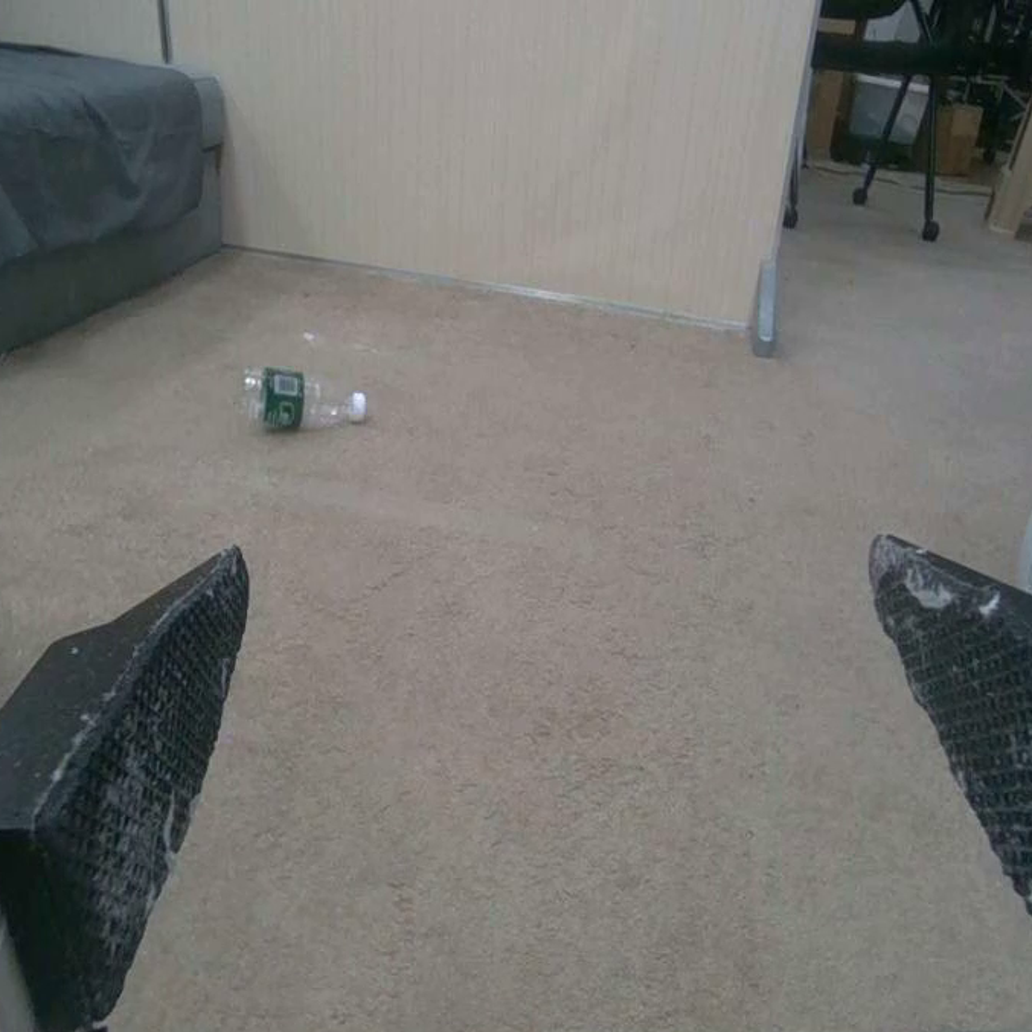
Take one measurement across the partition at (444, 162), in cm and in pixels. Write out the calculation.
Physical size ≈ 111.8 cm
Opposite edges: (223, 162), (787, 162)
Size in pixels = 787 - 223 = 564 px
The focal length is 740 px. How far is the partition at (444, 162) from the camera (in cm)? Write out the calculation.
Depth = focal length * physical size / size in pixels = 740 * 111.8 / 564 = 146.7 cm
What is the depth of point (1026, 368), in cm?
134.9
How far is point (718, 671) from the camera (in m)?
0.623
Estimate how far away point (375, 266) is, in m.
1.558
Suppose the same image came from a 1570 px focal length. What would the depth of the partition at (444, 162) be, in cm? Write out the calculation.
Depth = focal length * physical size / size in pixels = 1570 * 111.8 / 564 = 311.2 cm
